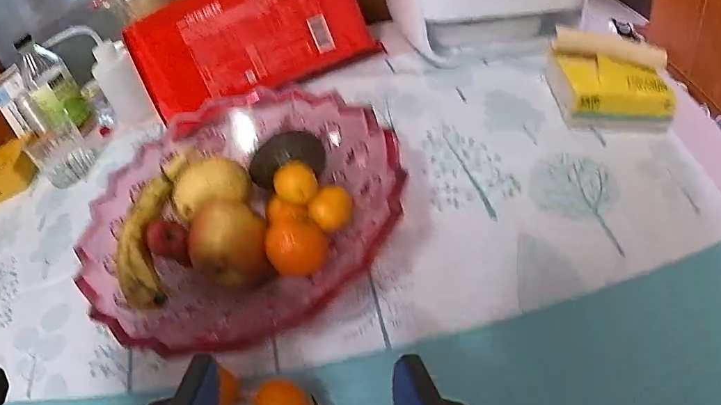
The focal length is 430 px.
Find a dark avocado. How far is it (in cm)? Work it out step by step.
Pixel: (282, 149)
Edges: (248, 168), (324, 147)
Size in the image = sqrt((324 - 248)^2 + (168 - 147)^2) = 79 px
Physical size: about 6.8 cm
Depth = focal length * physical size / size in the image = 430 * 6.8 / 79 = 37.0 cm
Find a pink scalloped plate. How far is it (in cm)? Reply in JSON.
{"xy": [201, 319], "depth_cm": 30.3}
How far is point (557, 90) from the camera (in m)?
0.385
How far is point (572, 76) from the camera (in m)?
0.341
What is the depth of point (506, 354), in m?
0.261
